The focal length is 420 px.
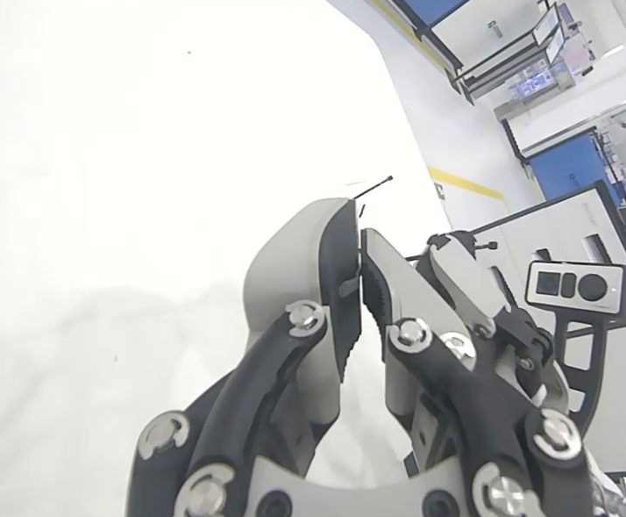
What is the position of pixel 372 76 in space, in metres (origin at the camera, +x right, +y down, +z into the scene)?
(0.090, -0.276, 0.581)

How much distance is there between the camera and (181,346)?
238mm

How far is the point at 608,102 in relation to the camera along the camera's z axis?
2.834 metres

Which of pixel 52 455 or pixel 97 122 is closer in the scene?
pixel 52 455

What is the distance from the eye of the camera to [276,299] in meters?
0.110

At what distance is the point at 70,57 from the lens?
240 mm

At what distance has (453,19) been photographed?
302.9 centimetres

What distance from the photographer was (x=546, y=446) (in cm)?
6.7

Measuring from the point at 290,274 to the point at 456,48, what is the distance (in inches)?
158.58

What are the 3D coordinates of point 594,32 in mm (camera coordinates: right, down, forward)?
(2601, -2083, 3262)

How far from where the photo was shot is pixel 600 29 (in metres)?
3.237

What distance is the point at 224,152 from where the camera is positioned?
0.311m

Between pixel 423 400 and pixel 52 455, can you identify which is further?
pixel 52 455

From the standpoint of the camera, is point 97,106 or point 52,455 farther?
point 97,106

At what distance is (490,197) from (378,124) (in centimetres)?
285.6

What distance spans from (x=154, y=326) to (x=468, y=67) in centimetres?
420.0

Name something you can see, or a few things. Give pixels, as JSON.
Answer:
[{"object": "zip tie", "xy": [375, 187]}]

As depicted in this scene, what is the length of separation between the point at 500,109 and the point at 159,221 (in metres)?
4.314
